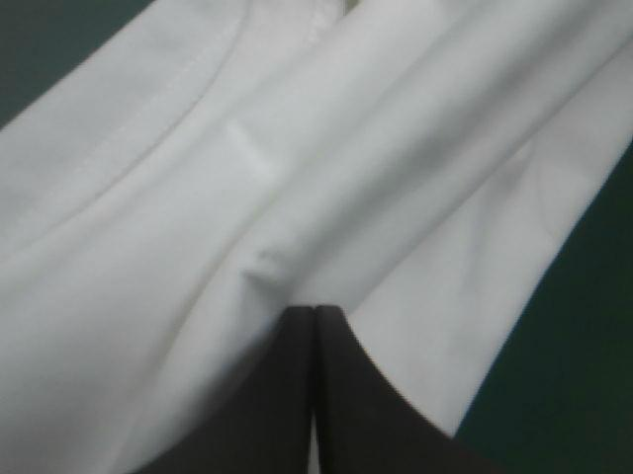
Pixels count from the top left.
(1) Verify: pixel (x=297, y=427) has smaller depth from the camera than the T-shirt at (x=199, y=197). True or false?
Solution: True.
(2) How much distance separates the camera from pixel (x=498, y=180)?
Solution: 15.7 centimeters.
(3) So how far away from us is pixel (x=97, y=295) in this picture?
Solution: 10.0 centimeters.
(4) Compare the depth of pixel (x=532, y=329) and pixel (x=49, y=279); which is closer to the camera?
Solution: Pixel (x=49, y=279).
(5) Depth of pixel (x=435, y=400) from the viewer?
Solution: 14.0 centimeters.
